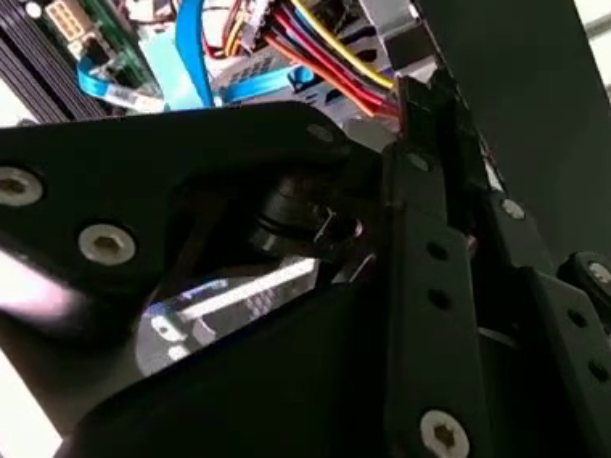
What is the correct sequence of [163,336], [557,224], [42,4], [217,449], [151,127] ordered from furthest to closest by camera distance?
[42,4], [163,336], [557,224], [151,127], [217,449]

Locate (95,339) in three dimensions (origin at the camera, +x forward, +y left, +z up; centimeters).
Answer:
(7.7, 2.4, -1.2)

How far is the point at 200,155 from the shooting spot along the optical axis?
0.313 ft

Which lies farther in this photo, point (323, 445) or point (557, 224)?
point (557, 224)

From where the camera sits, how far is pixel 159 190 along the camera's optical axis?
86mm

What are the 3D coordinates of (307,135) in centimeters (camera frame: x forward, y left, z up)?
(11.1, -0.1, 1.6)

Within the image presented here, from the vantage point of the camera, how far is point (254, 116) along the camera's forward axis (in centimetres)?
10.8

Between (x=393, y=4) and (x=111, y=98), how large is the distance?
17.6 cm

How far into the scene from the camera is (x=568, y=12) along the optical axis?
0.148m

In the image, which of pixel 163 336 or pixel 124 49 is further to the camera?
pixel 124 49

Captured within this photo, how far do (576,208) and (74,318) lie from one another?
15.2cm

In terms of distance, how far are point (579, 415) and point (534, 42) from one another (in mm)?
109

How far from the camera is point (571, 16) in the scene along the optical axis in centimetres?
14.9

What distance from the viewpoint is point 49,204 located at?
77 millimetres

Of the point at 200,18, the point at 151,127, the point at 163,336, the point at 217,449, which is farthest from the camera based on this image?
the point at 163,336

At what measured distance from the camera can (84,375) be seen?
0.077m

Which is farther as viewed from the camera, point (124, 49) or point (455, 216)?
point (124, 49)

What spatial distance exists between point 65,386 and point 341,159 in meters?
0.058

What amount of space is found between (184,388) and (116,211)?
0.024 m

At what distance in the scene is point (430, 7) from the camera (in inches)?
5.97

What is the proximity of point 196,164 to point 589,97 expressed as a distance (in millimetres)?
117

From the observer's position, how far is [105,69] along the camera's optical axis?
33.5 cm

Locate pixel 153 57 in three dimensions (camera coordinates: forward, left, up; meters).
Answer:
(0.144, 0.034, 0.039)
